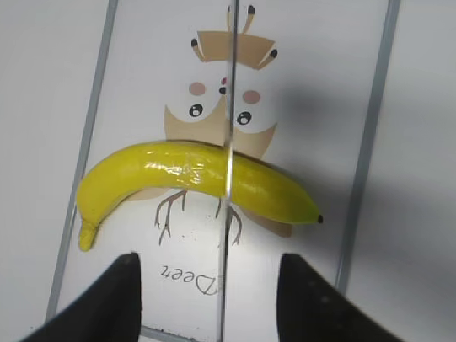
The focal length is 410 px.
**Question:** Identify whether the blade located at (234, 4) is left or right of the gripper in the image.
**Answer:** For the blade located at (234, 4), it's right.

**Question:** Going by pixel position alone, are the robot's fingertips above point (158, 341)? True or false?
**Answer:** True.

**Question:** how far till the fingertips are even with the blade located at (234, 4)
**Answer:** That'd be 24.2 centimeters.

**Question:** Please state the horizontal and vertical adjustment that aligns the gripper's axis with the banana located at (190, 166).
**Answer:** It's 0.9 centimeters to the left and 2.1 centimeters down in the gripper's frame.

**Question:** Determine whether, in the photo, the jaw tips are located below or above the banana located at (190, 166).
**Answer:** In the photo, the jaw tips are below the banana located at (190, 166).

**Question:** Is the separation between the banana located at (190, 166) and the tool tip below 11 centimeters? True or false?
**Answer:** false

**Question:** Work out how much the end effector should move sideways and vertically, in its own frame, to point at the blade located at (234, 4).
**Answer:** To center the blade located at (234, 4) on the tool axis, the gripper moves 2.3 centimeters to the right and 8.1 centimeters up.

